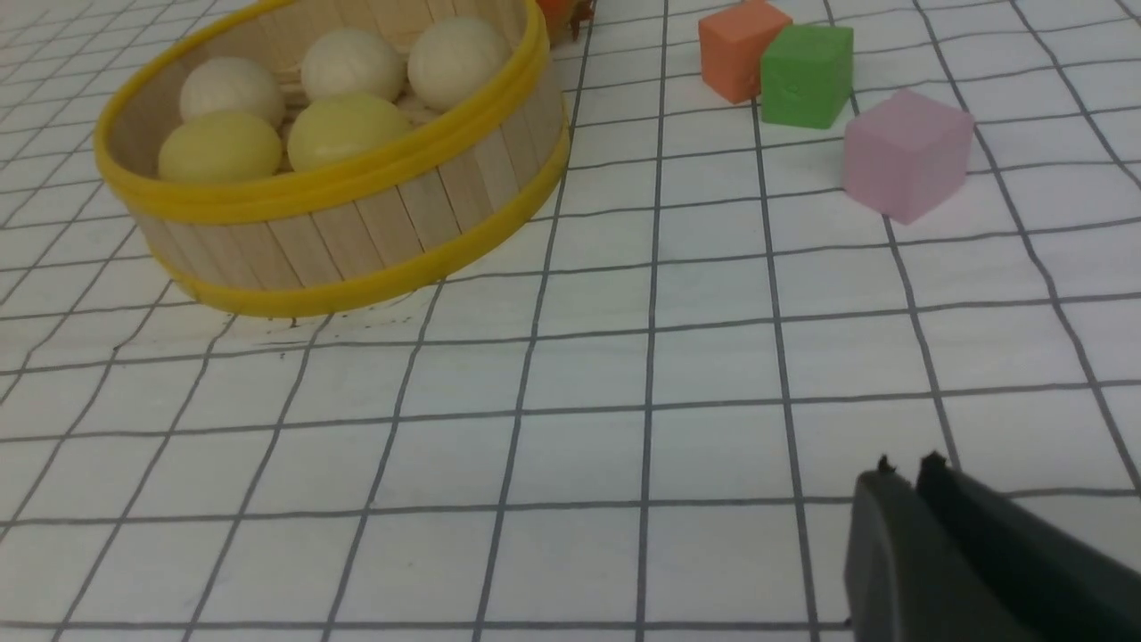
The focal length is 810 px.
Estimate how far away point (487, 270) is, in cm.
35.2
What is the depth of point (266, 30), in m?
0.463
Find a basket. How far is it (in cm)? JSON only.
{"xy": [357, 226], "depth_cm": 33.1}
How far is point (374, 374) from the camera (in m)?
0.323
